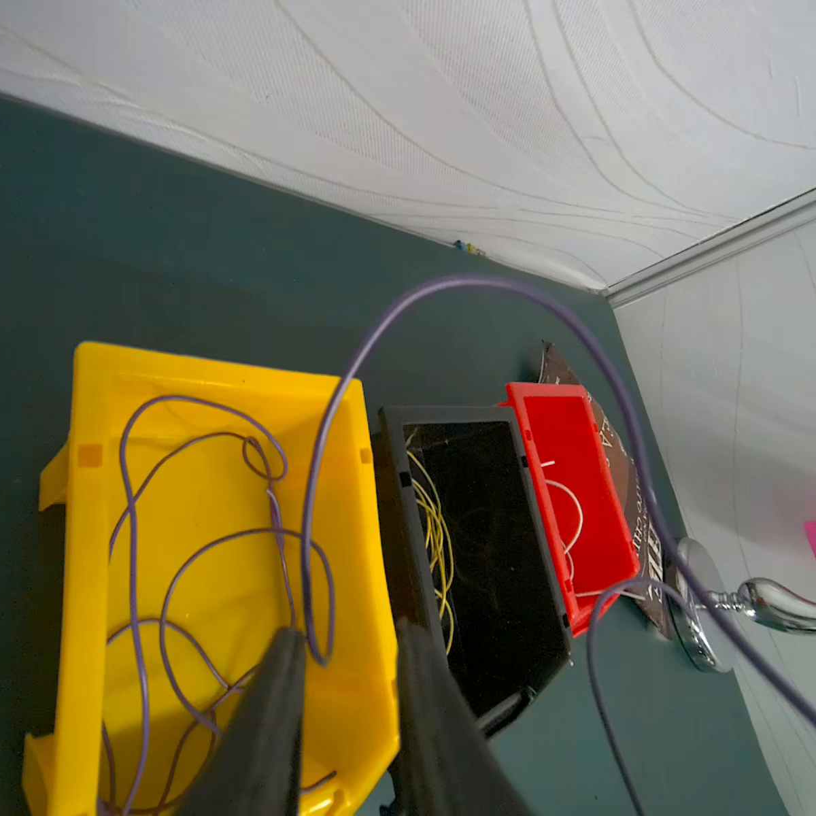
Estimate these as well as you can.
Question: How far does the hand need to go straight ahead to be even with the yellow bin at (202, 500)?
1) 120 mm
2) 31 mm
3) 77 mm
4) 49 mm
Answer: 1

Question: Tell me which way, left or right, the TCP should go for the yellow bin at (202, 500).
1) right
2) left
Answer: 2

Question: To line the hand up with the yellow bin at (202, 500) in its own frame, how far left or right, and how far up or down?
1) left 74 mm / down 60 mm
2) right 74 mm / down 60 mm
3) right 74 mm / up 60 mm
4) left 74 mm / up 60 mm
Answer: 1

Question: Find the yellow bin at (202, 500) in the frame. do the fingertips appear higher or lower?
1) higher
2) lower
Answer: 2

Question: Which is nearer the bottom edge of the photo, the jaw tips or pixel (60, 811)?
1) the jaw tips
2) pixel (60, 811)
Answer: 2

